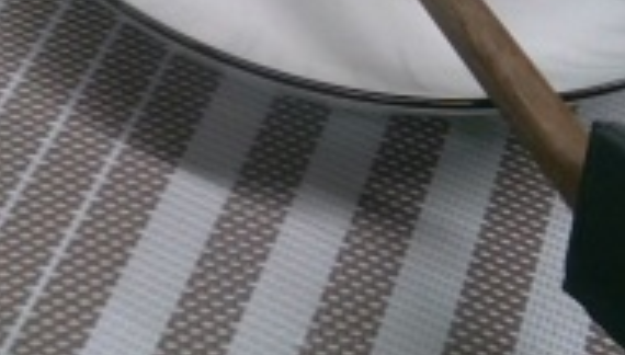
Between the surface at (x=169, y=50) and the surface at (x=195, y=185), what's the distance? Answer in a sentence.
A straight line from the surface at (x=169, y=50) to the surface at (x=195, y=185) would be 3.0 cm long.
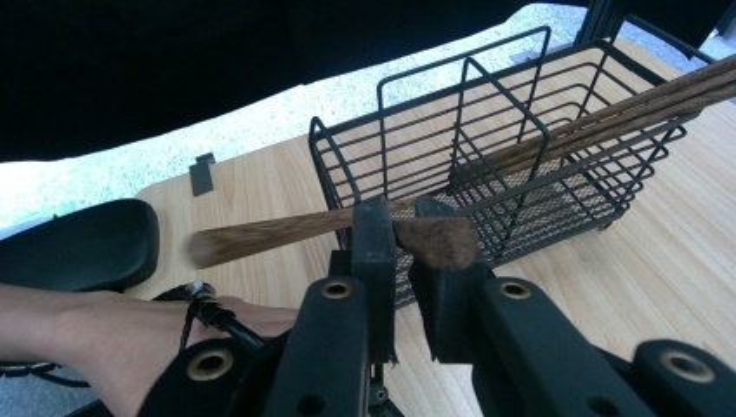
Between the surface at (x=19, y=120) and the surface at (x=610, y=193), what's the distance? Answer in a sentence.
A straight line from the surface at (x=19, y=120) to the surface at (x=610, y=193) would be 133.2 cm long.
